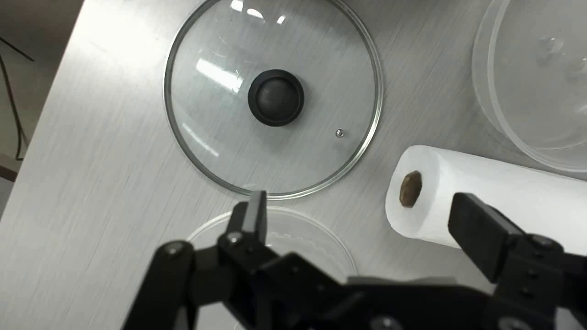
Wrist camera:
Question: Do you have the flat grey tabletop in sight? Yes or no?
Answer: yes

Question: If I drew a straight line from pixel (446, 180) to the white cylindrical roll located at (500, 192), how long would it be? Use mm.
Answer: About 56 millimetres.

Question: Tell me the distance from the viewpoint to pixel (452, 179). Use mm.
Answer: About 330 millimetres.

